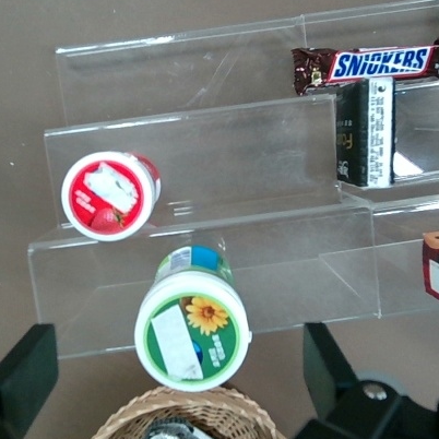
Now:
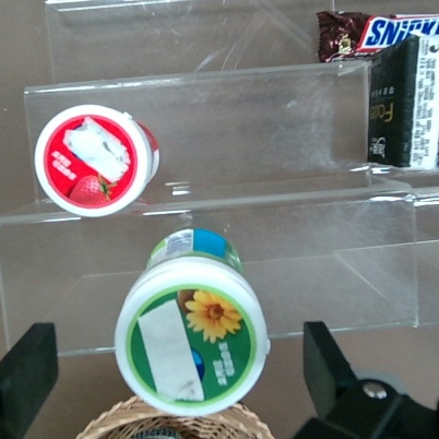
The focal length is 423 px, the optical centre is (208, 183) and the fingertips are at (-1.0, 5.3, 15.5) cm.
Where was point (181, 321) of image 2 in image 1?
[183, 320]
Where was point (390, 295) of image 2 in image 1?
[356, 292]
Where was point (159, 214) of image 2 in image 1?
[163, 235]
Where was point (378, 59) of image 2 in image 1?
[340, 94]
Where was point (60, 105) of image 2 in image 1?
[75, 145]
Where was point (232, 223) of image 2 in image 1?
[223, 239]
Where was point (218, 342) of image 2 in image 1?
[212, 334]
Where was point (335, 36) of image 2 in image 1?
[308, 69]
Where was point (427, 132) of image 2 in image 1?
[380, 157]
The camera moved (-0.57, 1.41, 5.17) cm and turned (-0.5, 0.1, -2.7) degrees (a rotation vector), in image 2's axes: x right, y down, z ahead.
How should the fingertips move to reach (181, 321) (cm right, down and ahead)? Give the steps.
In image 1: (183, 320)
Lens distortion: small
Corrected for the turn = (183, 320) rotated by (0.5, -0.1, 2.7) degrees = (176, 315)
Parallax in y = 315 - 321 = -6 px, too small to triangulate
Depth ≈ 14.5 cm
Right of the camera = (x - centre x) · depth / focal length = (181 - 208) · 14.5 / 423 = -0.9 cm
Down from the camera = (y - centre y) · depth / focal length = (321 - 183) · 14.5 / 423 = 4.7 cm
Offset = (right, down, depth) - fingertips = (-0.9, 4.7, 14.5) - (-1.0, 5.3, 15.5) = (0.1, -0.6, -1.0) cm
Is that point where the fingertips would close? yes
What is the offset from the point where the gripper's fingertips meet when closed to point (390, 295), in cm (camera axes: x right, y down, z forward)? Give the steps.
In image 1: (356, 292)
Lens distortion: small
Corrected for the turn = (356, 292) rotated by (0.5, -0.1, 2.7) degrees = (350, 295)
Parallax in x = 350 - 390 = -40 px
Pixels from centre = 350 - 208 = 142 px
Depth = (focal length · move right - pixels from centre · move ahead) / parallax = (423 · (-0.57) - 142 · 5.17) / (-40) = (-241.11 - 734.14) / (-40) = -975.25 / (-40) = 24.4 cm
Right of the camera ≈ 10.6 cm
Down from the camera ≈ 6.6 cm
Offset = (right, down, depth) - fingertips = (10.6, 6.6, 24.4) - (-1.0, 5.3, 15.5) = (11.6, 1.3, 8.9) cm
Is that point where the fingertips would close? no
